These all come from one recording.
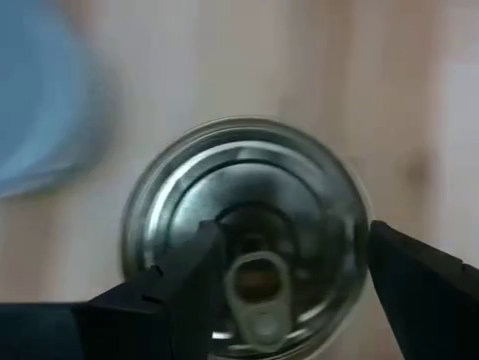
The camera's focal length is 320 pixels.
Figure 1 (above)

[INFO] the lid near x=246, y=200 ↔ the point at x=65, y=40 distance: 9cm
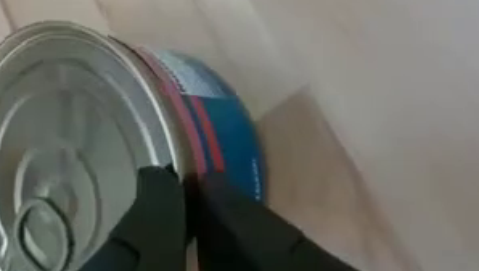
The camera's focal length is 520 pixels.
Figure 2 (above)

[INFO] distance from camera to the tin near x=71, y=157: 11cm
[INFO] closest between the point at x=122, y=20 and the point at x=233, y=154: the point at x=233, y=154
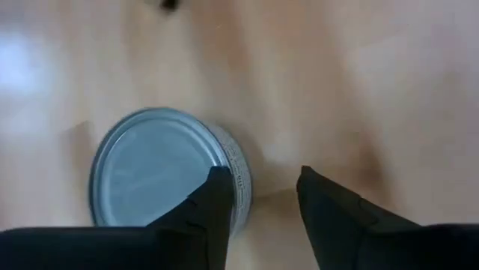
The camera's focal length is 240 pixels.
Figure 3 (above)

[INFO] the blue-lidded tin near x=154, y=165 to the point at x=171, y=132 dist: 2cm
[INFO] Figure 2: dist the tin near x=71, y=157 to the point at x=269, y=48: 5cm
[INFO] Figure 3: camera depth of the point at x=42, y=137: 18cm
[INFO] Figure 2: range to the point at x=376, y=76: 11cm
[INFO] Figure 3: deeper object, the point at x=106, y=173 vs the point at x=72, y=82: the point at x=72, y=82
